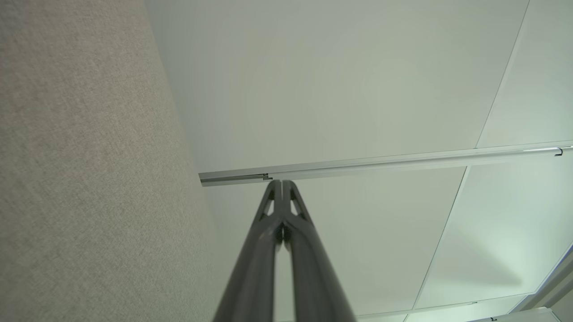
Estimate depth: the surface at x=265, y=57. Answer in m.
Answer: 0.592
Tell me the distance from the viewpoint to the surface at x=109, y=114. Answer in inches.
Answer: 8.0
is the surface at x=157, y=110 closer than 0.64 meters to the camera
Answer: yes
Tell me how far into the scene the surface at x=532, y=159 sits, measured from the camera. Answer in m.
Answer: 0.724
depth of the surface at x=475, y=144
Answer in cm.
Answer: 74.4
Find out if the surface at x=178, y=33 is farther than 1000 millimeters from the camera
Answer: no
